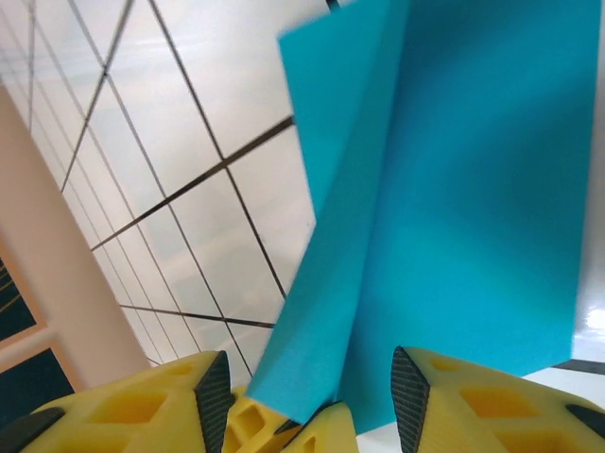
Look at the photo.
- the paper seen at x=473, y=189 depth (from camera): 105 mm
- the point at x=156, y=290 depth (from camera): 400 mm
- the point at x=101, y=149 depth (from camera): 344 mm
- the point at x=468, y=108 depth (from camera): 97 mm
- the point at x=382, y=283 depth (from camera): 142 mm
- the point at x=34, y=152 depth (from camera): 601 mm
